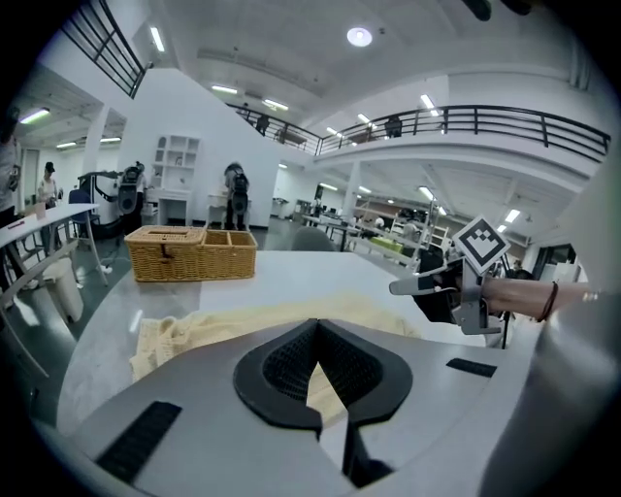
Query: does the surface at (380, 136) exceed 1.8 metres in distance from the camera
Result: yes
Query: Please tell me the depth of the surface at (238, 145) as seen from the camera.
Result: 2.72 metres or so.
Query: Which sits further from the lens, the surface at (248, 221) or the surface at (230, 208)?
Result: the surface at (248, 221)
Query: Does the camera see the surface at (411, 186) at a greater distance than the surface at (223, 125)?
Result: yes
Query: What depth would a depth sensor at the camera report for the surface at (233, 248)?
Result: Around 0.31 metres.
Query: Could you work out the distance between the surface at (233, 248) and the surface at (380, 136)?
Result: 4.51 metres
